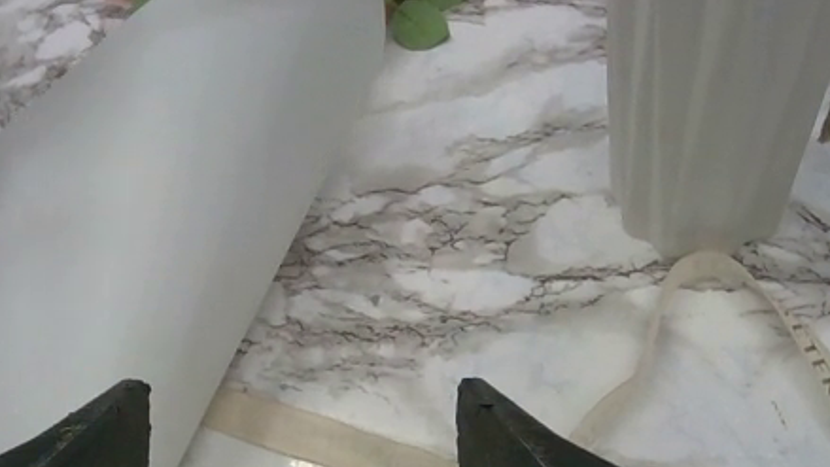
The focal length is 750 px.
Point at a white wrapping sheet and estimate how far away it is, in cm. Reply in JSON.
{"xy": [146, 195], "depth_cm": 33.8}
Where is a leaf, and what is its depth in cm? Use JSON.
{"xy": [420, 25], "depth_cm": 48.5}
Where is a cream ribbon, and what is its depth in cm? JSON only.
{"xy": [280, 428], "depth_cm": 40.5}
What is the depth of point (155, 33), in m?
0.33
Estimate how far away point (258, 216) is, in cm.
36.2
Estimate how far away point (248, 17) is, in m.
0.34
